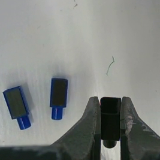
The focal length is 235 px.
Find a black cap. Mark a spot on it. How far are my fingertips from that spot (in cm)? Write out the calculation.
Where the fingertips would meet: at (112, 102), depth ≈ 14.9 cm
Black cap: at (111, 115), depth ≈ 13.1 cm
Ahead = object depth - fingertip depth = 13.1 - 14.9 = -1.8 cm
Right of the fingertips ≈ 0.0 cm
Down from the fingertips ≈ 0.5 cm
Total distance = sqrt(ahead^2 + right^2 + down^2) = sqrt((-1.8)^2 + 0.0^2 + 0.5^2) = 1.9 cm
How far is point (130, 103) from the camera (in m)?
0.128
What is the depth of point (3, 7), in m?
0.179
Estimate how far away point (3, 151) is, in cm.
3.4
